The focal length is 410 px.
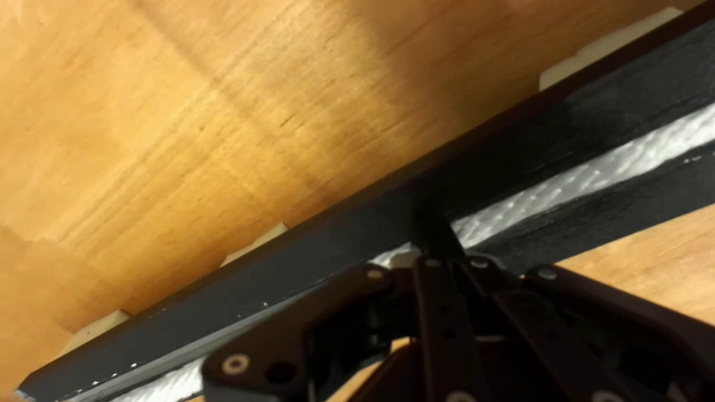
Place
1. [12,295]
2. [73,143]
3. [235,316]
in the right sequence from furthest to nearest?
[12,295] > [73,143] > [235,316]

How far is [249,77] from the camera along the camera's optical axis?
20.0 centimetres

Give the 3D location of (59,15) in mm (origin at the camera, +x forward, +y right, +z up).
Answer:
(193, -141, 89)

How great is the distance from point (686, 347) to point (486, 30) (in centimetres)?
13.8

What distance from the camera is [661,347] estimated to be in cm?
9.6

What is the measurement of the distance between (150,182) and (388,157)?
143 mm

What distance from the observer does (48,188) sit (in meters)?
0.26

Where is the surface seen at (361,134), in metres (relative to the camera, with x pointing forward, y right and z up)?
(0.211, 0.001, 0.036)

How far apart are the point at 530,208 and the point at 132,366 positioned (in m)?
0.24

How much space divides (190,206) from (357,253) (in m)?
0.13

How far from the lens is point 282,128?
214mm

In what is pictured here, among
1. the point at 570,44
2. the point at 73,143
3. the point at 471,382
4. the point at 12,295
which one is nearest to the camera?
the point at 471,382

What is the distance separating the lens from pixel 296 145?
21.9 cm

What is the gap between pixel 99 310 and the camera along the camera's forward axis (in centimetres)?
32.2

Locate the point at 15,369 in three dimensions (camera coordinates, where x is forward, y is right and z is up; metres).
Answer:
(0.389, -0.326, -0.158)

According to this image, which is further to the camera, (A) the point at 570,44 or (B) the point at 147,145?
(B) the point at 147,145

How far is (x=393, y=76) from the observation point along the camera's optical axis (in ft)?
0.63

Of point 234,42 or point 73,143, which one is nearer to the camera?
point 234,42

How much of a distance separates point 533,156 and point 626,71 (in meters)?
0.04

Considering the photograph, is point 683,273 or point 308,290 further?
point 683,273

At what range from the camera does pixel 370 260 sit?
0.597 feet

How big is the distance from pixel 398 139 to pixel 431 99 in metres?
0.03

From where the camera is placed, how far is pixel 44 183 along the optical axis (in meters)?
0.25
